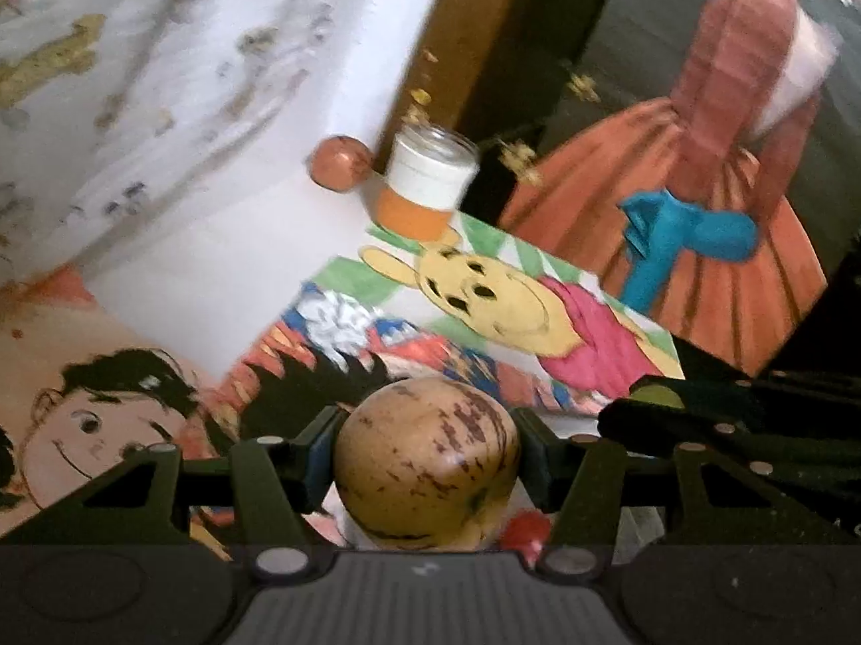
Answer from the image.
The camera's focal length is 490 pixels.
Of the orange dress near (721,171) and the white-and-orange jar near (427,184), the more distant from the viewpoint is the orange dress.
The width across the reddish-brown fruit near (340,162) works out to 6.7 centimetres.
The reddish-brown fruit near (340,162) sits 50.7 centimetres from the camera.
